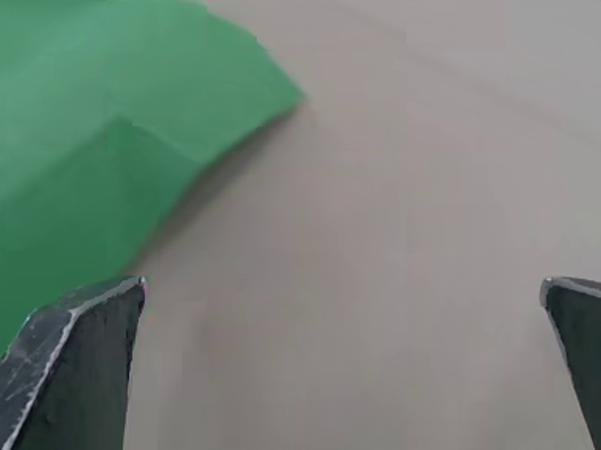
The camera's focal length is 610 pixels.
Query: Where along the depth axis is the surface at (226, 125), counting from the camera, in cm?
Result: ~15.5 cm
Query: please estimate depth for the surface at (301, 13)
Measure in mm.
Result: ~186 mm
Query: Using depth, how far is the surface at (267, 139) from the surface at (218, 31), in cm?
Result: ~4.1 cm
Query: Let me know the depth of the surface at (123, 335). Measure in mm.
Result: ~93 mm
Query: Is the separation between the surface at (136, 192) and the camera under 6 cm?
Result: Nope
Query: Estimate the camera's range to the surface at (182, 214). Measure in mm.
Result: ~149 mm
